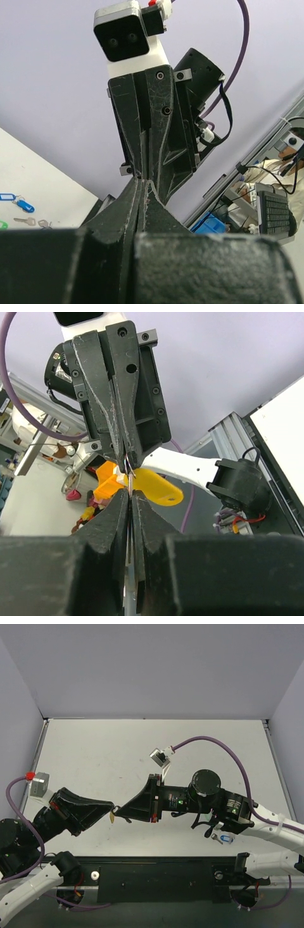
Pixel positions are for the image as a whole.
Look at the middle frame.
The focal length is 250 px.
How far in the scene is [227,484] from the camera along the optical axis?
1.485ft

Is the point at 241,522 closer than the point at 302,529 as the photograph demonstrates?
No

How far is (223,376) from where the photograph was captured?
0.644 metres

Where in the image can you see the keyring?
[127,468]

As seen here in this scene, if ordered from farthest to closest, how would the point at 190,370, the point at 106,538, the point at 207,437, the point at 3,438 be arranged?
the point at 3,438 → the point at 207,437 → the point at 190,370 → the point at 106,538

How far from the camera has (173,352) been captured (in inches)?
23.09

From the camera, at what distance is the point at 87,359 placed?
188mm

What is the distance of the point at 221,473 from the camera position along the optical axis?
18.45 inches

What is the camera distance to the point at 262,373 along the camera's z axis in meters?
0.648

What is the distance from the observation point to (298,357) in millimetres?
627

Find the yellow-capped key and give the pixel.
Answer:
(156, 487)

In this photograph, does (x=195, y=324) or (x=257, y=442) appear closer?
(x=195, y=324)

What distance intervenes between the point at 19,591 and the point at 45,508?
274.0 centimetres

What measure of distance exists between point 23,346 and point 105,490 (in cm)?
60.0

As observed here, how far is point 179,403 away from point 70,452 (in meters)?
0.868

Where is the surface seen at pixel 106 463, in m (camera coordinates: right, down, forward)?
(-0.195, -0.001, 1.049)

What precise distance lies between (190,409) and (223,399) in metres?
0.093

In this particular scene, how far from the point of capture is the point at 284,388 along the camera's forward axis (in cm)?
63.8

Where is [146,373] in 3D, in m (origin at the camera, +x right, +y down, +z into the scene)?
(-0.005, -0.078, 0.214)
